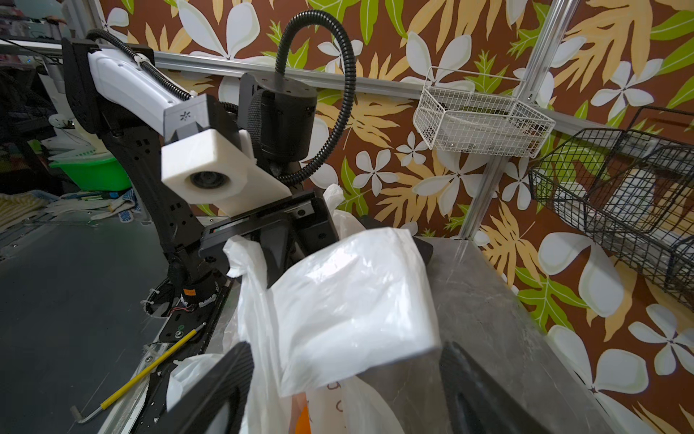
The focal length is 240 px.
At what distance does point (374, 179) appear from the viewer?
0.75m

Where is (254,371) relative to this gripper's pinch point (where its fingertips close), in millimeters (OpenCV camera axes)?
(-48, 24, 30)

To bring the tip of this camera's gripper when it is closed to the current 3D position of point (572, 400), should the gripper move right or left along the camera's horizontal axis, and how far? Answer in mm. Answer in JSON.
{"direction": "right", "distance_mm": 409}

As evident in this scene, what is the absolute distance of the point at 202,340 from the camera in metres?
0.46

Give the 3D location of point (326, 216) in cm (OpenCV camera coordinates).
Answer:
(-1.5, 0.0, 20.0)

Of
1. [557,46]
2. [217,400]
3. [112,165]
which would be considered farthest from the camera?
[112,165]

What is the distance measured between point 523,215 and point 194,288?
2.658 feet

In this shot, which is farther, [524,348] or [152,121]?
[524,348]

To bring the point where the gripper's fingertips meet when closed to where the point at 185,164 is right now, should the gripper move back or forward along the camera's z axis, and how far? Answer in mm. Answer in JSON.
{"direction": "forward", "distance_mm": 24}

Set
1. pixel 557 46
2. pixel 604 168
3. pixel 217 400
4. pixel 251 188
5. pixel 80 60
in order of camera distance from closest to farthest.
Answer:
pixel 217 400, pixel 251 188, pixel 80 60, pixel 604 168, pixel 557 46

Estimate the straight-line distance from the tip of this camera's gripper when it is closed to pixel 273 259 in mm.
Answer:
89

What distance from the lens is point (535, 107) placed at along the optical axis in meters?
0.60

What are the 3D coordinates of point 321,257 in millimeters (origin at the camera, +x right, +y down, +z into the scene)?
(-13, 21, 136)

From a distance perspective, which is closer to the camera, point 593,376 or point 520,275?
point 593,376

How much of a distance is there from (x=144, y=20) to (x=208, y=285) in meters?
0.54

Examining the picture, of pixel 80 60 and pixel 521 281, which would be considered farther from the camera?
pixel 521 281

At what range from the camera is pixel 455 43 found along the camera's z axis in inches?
23.01

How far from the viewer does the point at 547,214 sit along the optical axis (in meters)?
0.59

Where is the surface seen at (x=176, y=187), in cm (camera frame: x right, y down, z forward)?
(-8.7, -1.4, 12.5)

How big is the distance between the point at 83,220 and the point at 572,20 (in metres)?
1.33

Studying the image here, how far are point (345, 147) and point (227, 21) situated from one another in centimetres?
37.3

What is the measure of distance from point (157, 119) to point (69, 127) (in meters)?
1.11

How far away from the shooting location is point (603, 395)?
456mm

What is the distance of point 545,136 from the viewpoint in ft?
1.78

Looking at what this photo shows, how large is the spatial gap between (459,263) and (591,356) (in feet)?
1.02

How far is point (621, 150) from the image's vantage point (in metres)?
0.41

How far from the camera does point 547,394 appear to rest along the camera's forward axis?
442 millimetres
